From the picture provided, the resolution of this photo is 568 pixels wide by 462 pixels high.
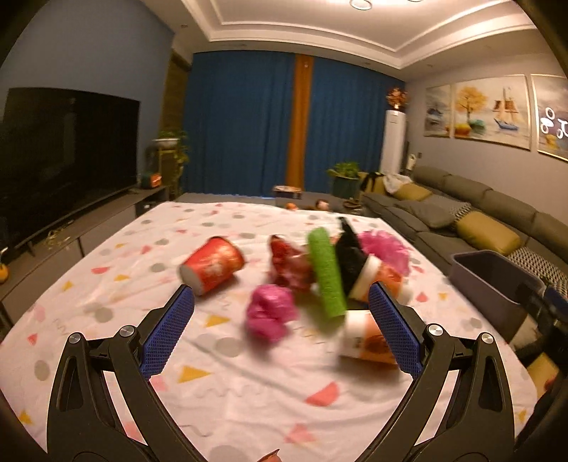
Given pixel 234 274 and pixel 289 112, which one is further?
pixel 289 112

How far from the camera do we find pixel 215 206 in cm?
66.6

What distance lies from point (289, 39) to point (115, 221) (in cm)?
305.9

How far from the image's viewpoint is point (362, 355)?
18.3cm

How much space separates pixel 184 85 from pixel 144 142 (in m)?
1.489

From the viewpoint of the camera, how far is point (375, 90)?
282.9cm

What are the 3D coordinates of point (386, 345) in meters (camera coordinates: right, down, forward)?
(0.103, 0.118, 0.170)

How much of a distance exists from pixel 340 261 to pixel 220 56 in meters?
3.713

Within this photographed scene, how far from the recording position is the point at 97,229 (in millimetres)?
989

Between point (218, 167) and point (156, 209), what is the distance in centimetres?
276.6

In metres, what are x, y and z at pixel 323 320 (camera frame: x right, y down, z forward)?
(0.055, 0.125, 0.263)

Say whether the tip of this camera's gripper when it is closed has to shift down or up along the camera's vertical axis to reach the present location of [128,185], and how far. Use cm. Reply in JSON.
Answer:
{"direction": "up", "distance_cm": 39.6}

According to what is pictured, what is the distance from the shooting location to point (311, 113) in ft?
9.730

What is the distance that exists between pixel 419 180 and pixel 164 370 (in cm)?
311.1

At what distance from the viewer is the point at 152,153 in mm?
1928

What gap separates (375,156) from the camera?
321.4 centimetres

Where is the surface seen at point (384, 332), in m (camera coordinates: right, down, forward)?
(0.048, 0.050, 0.085)

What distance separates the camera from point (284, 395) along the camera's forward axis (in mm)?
158

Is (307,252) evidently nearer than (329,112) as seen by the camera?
Yes

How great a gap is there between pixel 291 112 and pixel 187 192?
206.8 cm

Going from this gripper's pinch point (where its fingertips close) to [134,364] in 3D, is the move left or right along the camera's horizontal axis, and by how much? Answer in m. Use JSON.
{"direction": "left", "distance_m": 0.047}

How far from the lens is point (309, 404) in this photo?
14.9cm

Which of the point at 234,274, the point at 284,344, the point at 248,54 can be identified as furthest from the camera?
the point at 248,54

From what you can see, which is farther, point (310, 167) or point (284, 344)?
point (310, 167)

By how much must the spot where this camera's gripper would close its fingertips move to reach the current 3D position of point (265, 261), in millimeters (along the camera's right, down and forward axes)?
(-31, 31, 261)

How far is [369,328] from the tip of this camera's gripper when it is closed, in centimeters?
12.2

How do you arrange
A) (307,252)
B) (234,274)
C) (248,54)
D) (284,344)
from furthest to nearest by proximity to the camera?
(248,54) → (234,274) → (307,252) → (284,344)
